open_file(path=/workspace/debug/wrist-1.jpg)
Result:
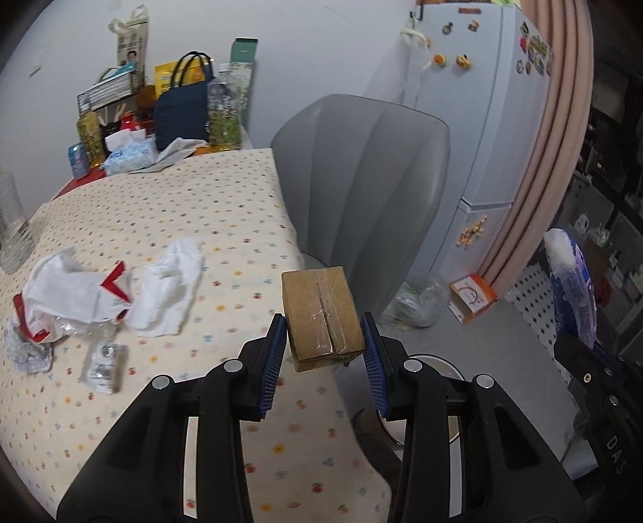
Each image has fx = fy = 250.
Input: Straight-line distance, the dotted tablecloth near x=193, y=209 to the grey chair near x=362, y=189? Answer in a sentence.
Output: It's about 378 mm.
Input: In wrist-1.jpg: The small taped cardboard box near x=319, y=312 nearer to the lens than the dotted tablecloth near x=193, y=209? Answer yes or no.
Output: Yes.
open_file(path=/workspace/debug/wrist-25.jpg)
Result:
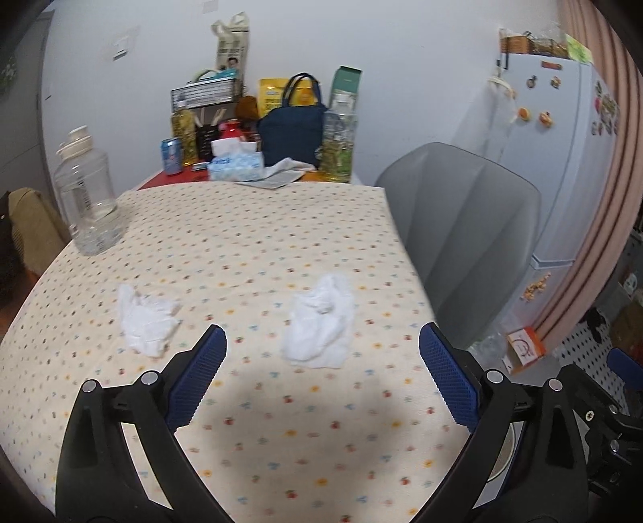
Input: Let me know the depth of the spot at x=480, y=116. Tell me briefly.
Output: Approximately 828 mm.
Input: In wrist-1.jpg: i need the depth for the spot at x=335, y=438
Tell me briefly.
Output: Somewhere near 139 mm.
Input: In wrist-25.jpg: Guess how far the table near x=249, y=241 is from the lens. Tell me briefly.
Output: Close to 371 mm.
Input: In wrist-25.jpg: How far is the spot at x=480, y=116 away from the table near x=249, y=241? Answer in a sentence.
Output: The distance is about 1150 mm.
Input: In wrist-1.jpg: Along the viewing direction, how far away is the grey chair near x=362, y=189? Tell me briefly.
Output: Roughly 562 mm from the viewpoint.
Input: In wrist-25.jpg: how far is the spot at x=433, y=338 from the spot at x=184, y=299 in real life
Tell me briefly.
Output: roughly 274 mm
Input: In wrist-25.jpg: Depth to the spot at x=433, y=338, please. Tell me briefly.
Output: Somewhere near 96 mm.
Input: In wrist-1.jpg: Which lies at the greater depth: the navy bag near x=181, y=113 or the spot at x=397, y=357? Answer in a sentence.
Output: The navy bag near x=181, y=113 is further away.
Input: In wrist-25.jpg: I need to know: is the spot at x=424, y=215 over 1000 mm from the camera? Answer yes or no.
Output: No.
